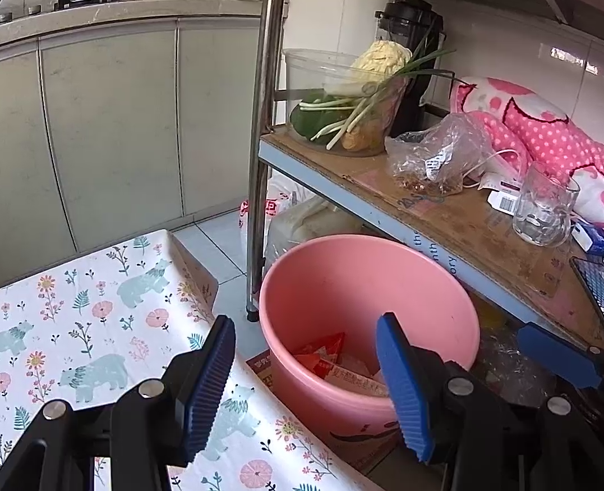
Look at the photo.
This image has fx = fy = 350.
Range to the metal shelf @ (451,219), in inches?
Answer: ~16.5 in
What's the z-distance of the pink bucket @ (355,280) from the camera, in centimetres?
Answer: ~44.5 cm
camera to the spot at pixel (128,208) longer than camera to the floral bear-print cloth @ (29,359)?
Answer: Yes
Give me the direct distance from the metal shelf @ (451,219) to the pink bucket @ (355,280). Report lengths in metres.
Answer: ~0.149 m
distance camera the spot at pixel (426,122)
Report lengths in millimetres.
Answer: ~722 mm
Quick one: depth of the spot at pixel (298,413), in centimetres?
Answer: ~33.1 cm
